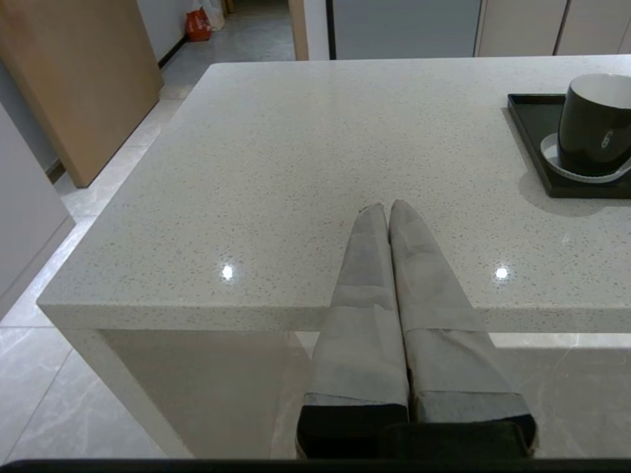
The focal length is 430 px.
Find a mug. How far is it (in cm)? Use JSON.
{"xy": [611, 106], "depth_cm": 41.9}
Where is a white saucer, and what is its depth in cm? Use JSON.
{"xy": [549, 142], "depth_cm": 53.8}
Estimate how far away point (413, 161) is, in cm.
54.6
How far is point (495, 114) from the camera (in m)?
0.63
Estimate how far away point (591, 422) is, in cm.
106.7
